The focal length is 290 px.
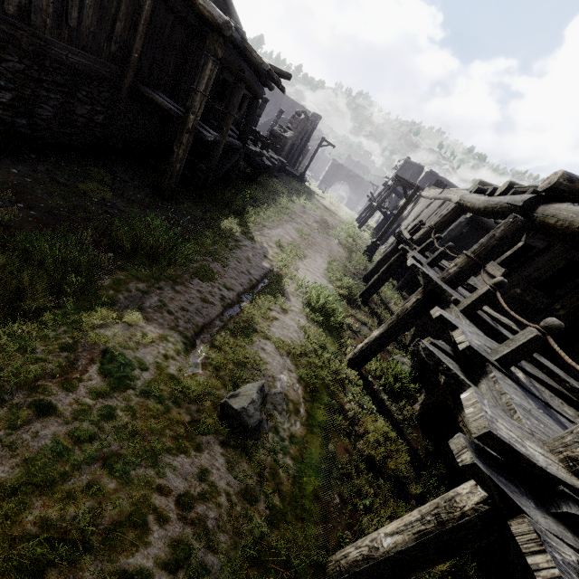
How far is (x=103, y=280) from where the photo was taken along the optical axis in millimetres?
4699

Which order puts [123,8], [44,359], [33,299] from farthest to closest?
[123,8], [33,299], [44,359]

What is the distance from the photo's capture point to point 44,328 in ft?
12.2

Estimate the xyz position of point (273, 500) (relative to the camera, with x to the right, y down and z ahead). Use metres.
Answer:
(-0.19, 2.58, 3.53)

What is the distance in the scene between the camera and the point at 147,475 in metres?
3.04

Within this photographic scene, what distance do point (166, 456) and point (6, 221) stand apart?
4.92 m

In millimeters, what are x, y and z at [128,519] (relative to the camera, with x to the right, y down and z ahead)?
(-1498, 2136, 2686)

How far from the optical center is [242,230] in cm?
993

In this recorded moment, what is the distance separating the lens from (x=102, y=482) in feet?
9.20

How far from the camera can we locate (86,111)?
7.62 m

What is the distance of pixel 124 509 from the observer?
273 centimetres

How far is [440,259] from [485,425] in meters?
5.93

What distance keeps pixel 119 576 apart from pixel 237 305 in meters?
4.53

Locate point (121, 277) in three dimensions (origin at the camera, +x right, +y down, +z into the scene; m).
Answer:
(-3.05, -0.22, 5.25)

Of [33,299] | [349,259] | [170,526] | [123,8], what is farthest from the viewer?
[349,259]

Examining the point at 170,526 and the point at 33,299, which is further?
the point at 33,299

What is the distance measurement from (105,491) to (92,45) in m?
9.37

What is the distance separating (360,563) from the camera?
3133 millimetres

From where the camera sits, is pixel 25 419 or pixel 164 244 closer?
pixel 25 419

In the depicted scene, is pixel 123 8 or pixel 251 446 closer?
pixel 251 446

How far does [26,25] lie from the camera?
5.59 m

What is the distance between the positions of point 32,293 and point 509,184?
968cm

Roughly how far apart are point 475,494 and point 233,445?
267 cm
